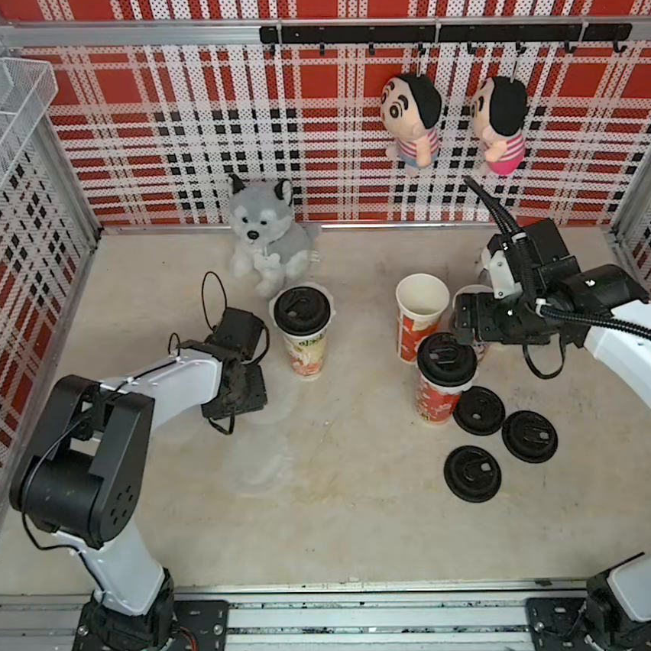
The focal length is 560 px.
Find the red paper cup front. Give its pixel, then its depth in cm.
(436, 408), 87.5 cm
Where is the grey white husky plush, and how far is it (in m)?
(271, 244), 1.040 m
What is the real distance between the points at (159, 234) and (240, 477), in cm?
61.4
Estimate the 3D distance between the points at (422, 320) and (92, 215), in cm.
78.9
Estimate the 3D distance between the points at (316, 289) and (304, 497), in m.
0.326
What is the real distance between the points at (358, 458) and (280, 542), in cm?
17.2
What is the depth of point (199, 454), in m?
0.919
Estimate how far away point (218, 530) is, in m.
0.836
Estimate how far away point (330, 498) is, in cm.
86.2
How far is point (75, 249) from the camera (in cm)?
122.8
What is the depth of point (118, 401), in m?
0.523
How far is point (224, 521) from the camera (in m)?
0.842
